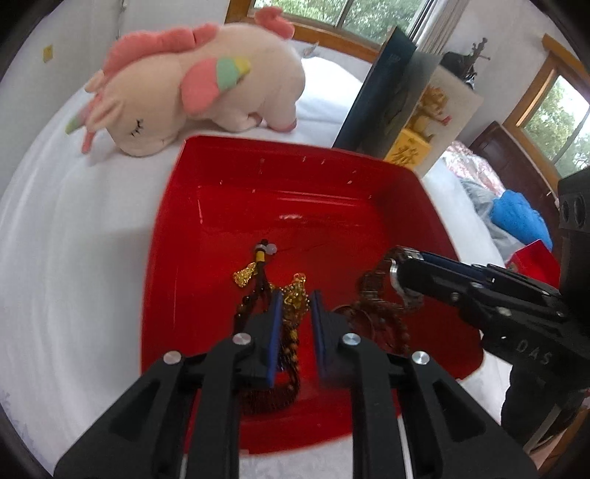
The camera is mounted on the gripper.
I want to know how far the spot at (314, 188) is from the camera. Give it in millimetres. The spot at (314, 188) sits about 249 mm away.
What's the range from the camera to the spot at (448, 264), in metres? About 0.126 m.
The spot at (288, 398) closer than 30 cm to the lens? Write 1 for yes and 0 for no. 1
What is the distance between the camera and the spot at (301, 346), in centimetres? I'd say 16.8 cm.
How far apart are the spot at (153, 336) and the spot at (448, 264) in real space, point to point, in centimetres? Approximately 18.6 cm.
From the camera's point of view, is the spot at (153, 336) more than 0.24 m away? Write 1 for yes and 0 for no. 0
